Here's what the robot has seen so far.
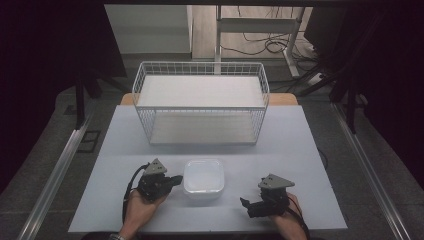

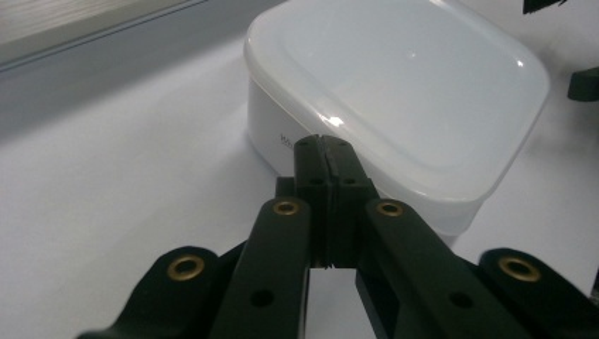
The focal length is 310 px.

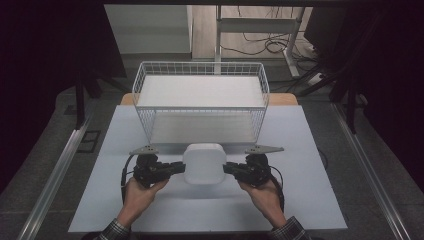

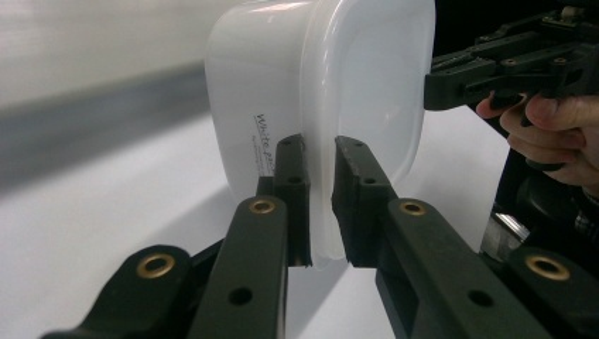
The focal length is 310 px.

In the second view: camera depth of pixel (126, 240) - 132 millimeters
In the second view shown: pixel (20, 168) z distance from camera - 139 millimeters
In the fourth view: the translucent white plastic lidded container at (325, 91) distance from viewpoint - 108 millimeters
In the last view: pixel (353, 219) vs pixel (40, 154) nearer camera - pixel (353, 219)
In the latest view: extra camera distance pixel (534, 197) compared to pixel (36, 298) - 241 millimeters
